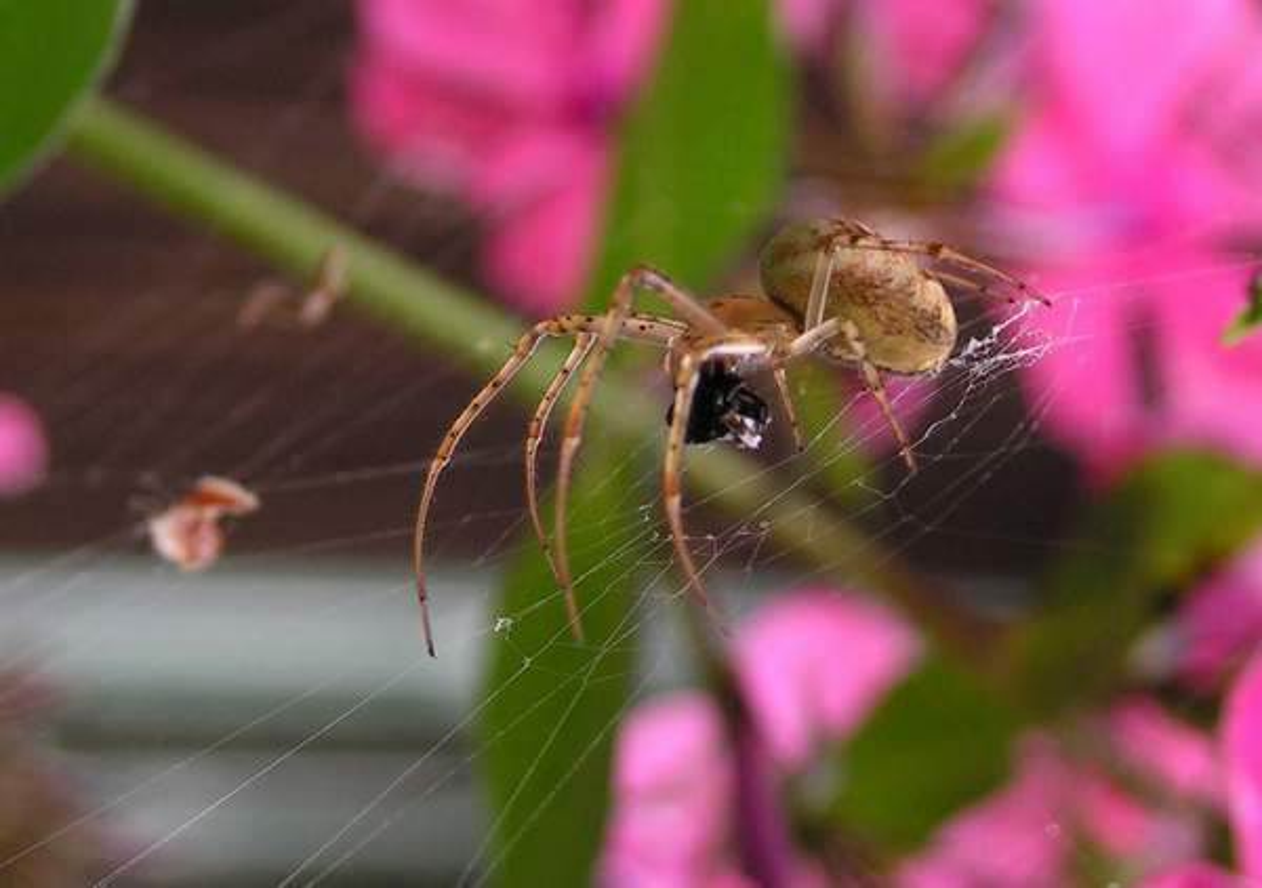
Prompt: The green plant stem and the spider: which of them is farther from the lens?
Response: The green plant stem.

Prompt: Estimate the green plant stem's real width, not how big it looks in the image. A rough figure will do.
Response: ~3 millimeters.

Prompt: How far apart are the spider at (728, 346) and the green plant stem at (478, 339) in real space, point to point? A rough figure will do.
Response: ~51 millimeters.

